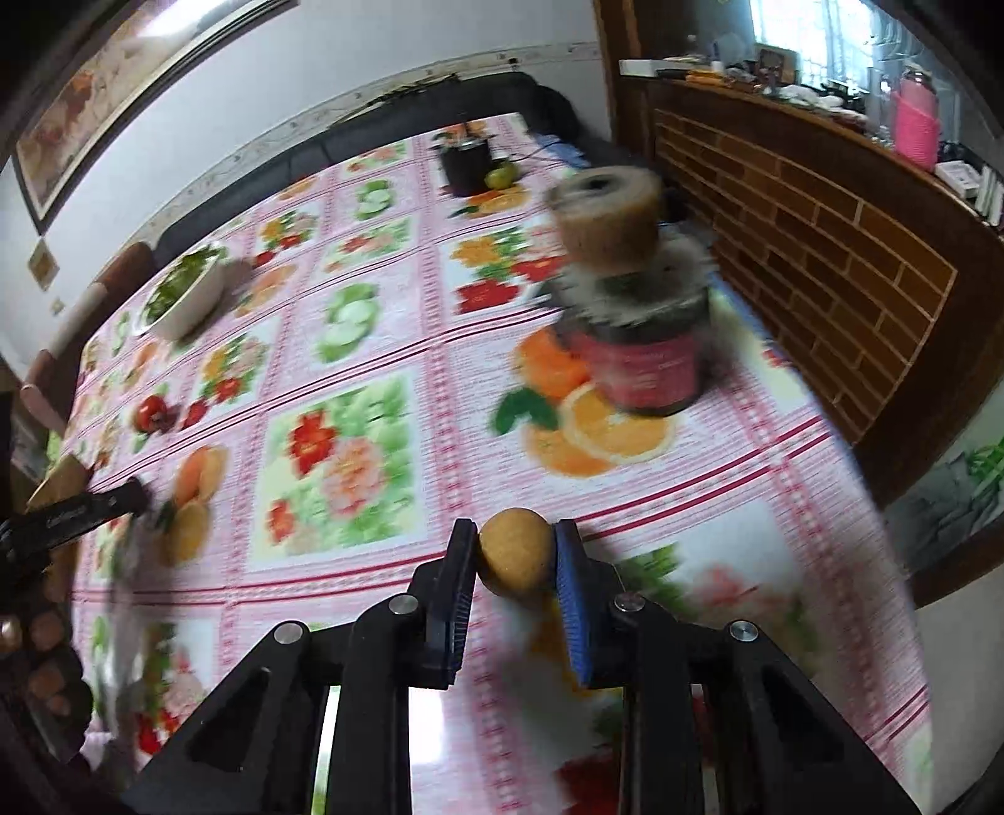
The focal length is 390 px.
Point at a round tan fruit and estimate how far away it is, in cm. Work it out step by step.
Position in the image: (516, 555)
Endpoints: (513, 508), (522, 595)
Span in pixels = √((522 − 513)² + (595 − 508)²) = 87 px
True span ≈ 2.6 cm
Depth = focal length × true span / span in pixels = 390 × 2.6 / 87 = 11.7 cm
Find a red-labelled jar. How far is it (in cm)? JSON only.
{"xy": [634, 352], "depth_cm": 12.1}
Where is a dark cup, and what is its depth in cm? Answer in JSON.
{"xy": [465, 167], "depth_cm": 31.4}
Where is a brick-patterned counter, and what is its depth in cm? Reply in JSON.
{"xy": [816, 251], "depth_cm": 49.3}
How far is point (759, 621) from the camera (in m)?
0.094
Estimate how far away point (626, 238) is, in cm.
8.8
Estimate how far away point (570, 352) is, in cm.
17.9
